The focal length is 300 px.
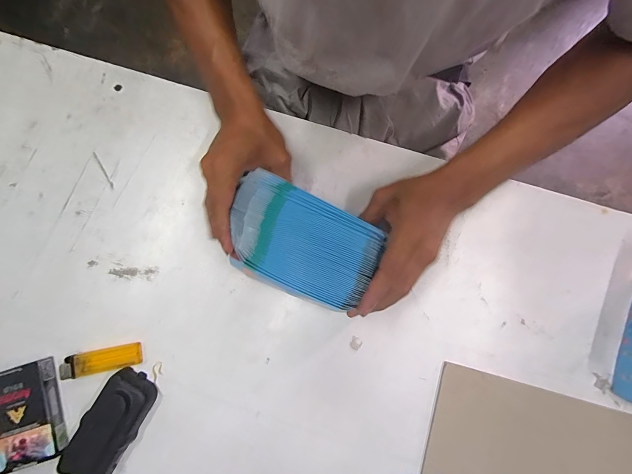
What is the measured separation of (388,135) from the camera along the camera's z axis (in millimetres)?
402

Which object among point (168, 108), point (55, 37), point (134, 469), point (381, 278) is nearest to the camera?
point (381, 278)

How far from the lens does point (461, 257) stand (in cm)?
34.4

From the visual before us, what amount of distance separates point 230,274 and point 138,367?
0.450 ft

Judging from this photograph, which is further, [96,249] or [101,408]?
[96,249]

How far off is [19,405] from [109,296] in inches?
4.99

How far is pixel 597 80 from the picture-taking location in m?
0.30

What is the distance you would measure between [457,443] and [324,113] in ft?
1.34

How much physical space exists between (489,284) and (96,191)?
460 millimetres

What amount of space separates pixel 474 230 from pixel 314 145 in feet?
0.69

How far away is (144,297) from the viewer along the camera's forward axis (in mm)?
338

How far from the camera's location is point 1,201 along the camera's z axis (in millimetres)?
351

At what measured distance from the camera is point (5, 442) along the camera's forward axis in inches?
11.79

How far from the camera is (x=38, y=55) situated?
0.37 meters

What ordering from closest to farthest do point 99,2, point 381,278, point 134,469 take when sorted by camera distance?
point 381,278 → point 134,469 → point 99,2

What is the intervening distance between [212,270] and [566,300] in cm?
39.6

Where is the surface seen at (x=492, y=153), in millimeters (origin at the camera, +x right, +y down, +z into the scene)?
(175, -83, 303)

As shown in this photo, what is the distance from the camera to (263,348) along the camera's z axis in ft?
1.09

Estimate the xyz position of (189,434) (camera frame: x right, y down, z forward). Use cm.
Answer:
(-13.2, 20.5, 31.7)

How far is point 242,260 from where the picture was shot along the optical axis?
0.29 metres

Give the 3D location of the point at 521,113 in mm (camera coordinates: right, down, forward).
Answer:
(214, -129, 318)

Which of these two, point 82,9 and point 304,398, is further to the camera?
point 82,9

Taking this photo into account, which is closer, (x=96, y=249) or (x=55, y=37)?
(x=96, y=249)
